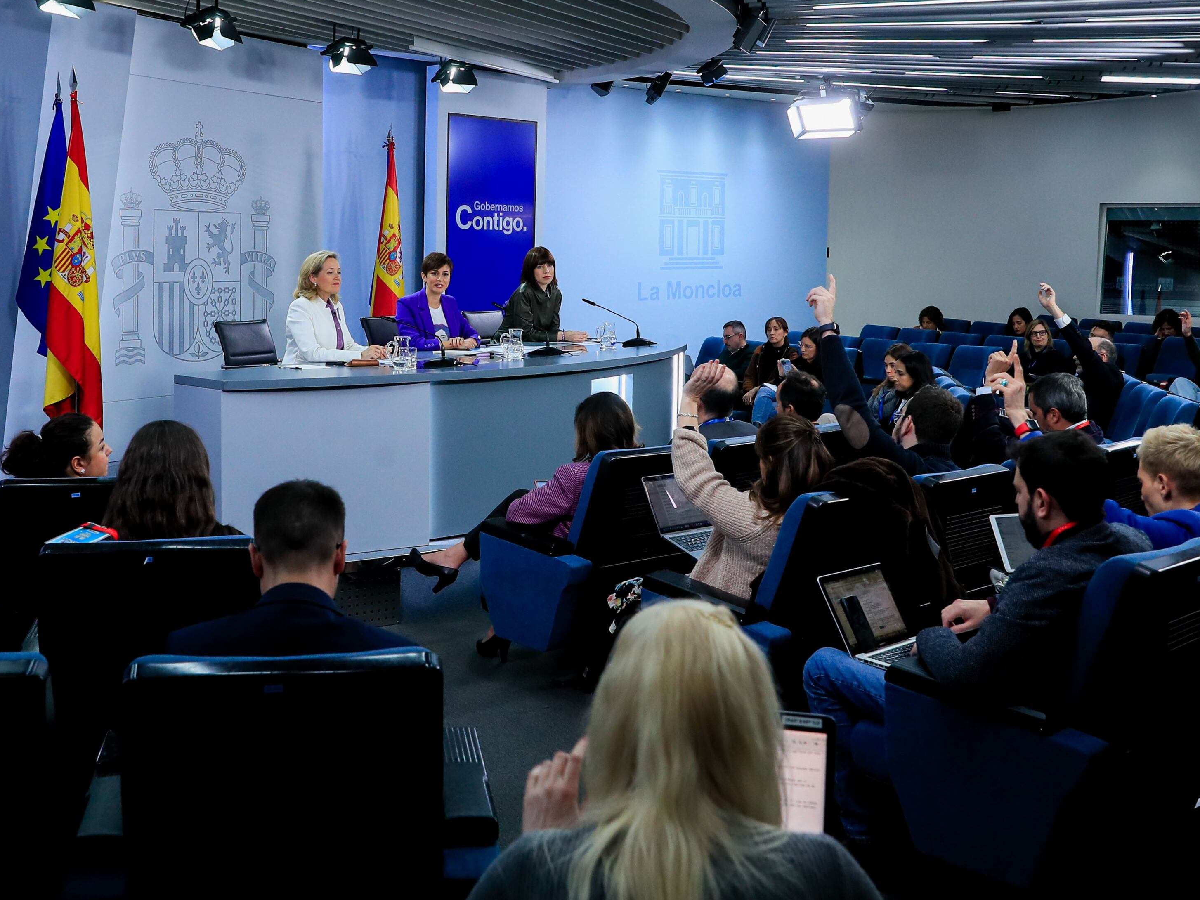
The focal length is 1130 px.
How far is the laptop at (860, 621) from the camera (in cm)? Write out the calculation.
Opposite edges: (847, 570), (887, 666)
True size: about 30.5 cm
Size in pixels = sqrt((887 - 847)^2 + (666 - 570)^2) = 104 px
Depth = focal length * true size / size in pixels = 1130 * 30.5 / 104 = 331.4 cm
